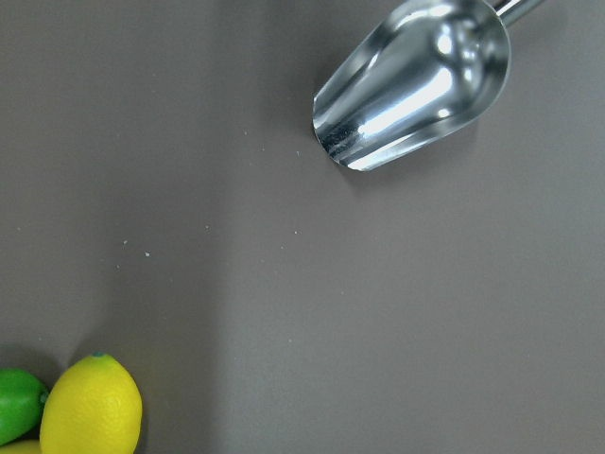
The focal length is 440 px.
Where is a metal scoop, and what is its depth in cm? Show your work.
Pixel: (416, 85)
Opposite edges: (380, 24), (475, 119)
Span in pixels = sqrt((475 - 380)^2 + (119 - 24)^2) = 134 px
True span: about 9.7 cm
Depth = focal length * true span / span in pixels = 440 * 9.7 / 134 = 31.9 cm
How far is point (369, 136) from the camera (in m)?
0.325
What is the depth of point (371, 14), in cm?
34.4
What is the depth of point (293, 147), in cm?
34.5
